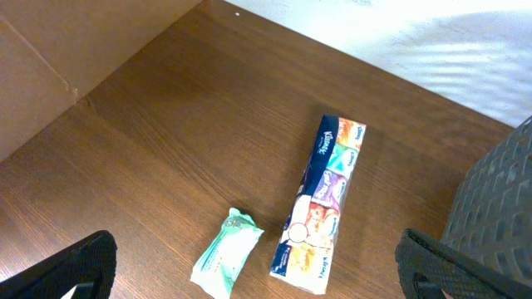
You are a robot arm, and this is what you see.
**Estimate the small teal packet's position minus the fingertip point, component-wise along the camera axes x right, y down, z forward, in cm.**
(-6.3, 12.1, 26.6)

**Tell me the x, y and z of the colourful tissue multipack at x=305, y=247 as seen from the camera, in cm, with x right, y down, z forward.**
(5.2, 13.0, 35.7)

